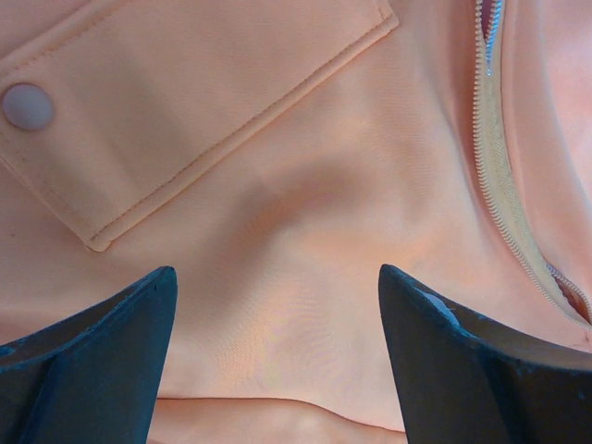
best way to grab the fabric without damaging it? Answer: Pinch a loose fold gently, avoid snagging.
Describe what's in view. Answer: A close-up of peach-pink fabric with a stitched flap, a round snap and a zipper, with two dark gripper fingers at the bottom edge.
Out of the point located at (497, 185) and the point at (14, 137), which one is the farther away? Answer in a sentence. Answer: Looking at the point located at (497, 185) and the point at (14, 137), the one further back is the point located at (497, 185).
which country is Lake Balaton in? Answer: Hungary
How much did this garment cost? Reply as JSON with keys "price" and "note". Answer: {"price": null, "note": "can't tell the price from the photo"}
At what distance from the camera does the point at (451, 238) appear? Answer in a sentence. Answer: Looking through the camera, the point at (451, 238) is about 229 mm away.
